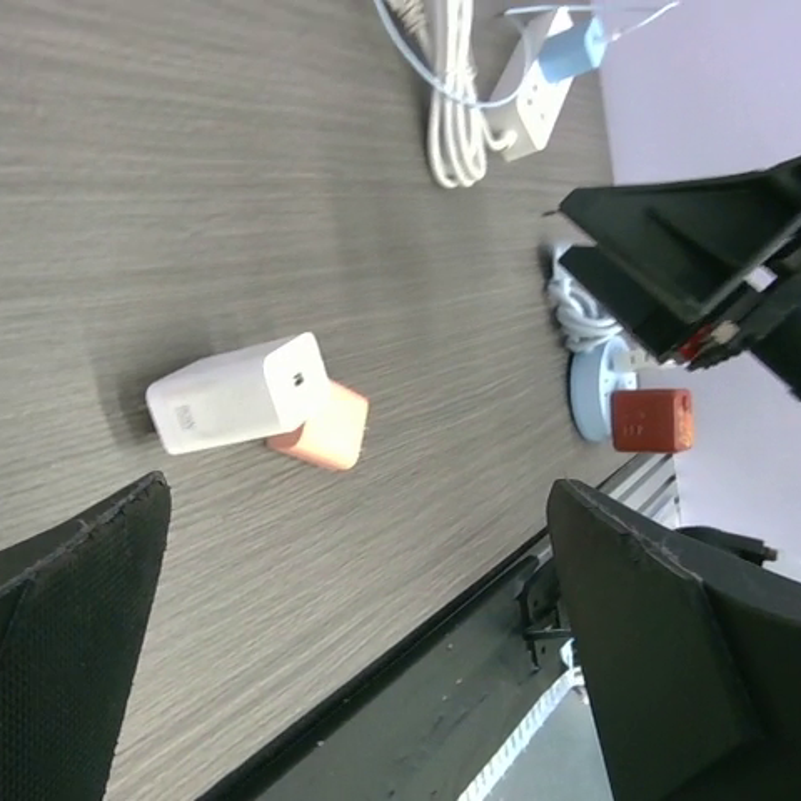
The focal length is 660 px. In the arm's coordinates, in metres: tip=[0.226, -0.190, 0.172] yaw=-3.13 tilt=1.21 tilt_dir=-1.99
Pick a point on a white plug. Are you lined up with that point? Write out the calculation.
White plug: pixel (528, 117)
Going straight down, the gripper lands at: (59, 488)
Error right in the picture ≈ 0.323 m
Error up in the picture ≈ 0.287 m
Picture right, in the arm's axes = (cos(yaw), sin(yaw)) = (cos(-3.13), sin(-3.13)) = (-1.000, -0.012)
Picture up, in the arm's axes = (-sin(yaw), cos(yaw)) = (0.012, -1.000)
Move = error right · picture right + error up · picture up = 0.323 · (-1.000, -0.012) + 0.287 · (0.012, -1.000) = (-0.320, -0.291) m
New position = tip + move = (0.226, -0.190) + (-0.320, -0.291) = (-0.094, -0.481) m
Distance to move = √((-0.320)² + (-0.291)²) = 0.433 m
Lined up (within 0.02 m)? 0.433 ≥ 0.02, so no
